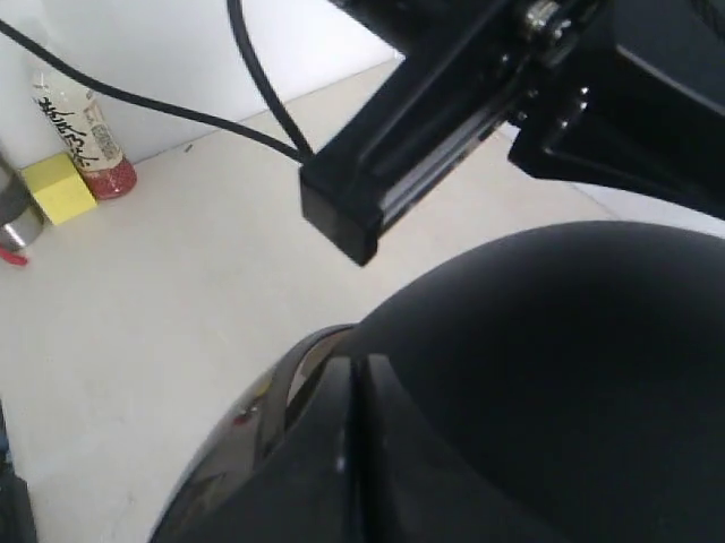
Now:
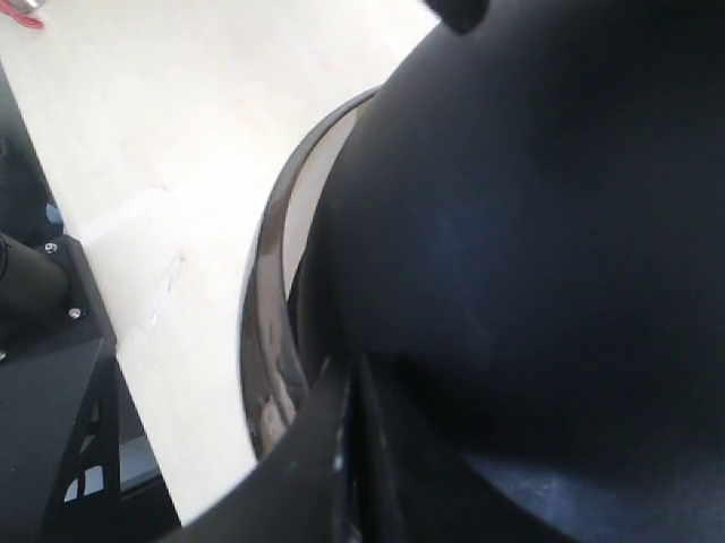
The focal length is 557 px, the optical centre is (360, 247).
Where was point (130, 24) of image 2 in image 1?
[111, 263]
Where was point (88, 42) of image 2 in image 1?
[68, 279]
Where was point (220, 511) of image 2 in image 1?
on the gripper
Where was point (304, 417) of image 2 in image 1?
on the gripper
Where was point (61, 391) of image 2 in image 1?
out of view
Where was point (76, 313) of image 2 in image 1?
out of view
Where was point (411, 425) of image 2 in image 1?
on the gripper
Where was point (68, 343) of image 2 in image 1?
out of view
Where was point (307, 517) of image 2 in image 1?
on the gripper
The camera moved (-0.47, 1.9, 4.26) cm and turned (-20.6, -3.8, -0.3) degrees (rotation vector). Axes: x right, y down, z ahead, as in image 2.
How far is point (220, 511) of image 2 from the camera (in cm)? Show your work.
Same point in image 1: it moves with the camera, so can't triangulate
Estimated depth ≈ 6.5 cm
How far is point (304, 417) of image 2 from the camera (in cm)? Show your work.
Same point in image 1: it moves with the camera, so can't triangulate
Estimated depth ≈ 9.0 cm
